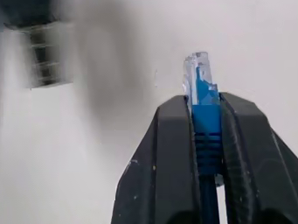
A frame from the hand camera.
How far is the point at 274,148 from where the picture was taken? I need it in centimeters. 7.0 cm, roughly.
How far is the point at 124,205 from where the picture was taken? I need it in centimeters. 6.6 cm, roughly.
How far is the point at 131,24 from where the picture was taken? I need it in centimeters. 27.6 cm, roughly.
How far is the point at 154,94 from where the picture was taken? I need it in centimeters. 23.0 cm, roughly.
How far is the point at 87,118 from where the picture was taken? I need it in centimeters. 23.9 cm, roughly.
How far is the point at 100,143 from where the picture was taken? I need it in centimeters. 22.4 cm, roughly.
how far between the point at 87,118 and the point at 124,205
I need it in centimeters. ~17.7 cm
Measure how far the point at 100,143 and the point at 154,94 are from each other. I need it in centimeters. Straight line: 4.7 cm.
